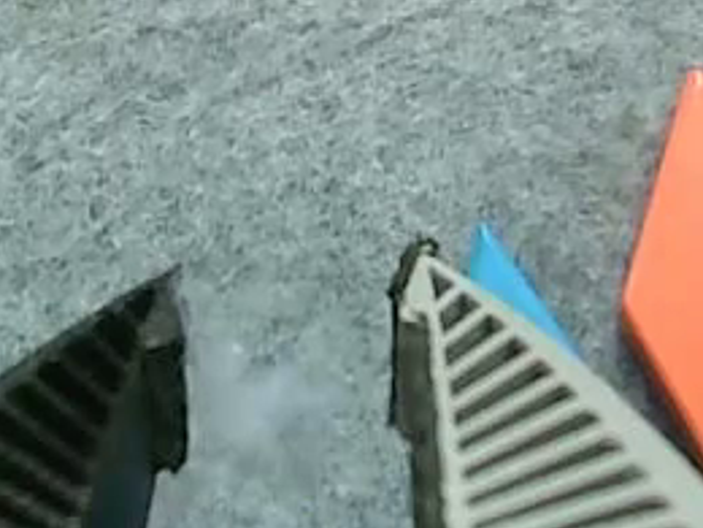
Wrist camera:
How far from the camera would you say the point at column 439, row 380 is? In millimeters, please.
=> 109 millimeters
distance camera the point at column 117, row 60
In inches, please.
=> 7.2 inches
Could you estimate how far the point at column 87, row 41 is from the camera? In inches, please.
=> 7.2 inches
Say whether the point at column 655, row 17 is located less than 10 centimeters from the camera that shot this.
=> no
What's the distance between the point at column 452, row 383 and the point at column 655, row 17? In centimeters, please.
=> 8.6 centimeters
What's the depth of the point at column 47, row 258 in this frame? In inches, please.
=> 7.0 inches
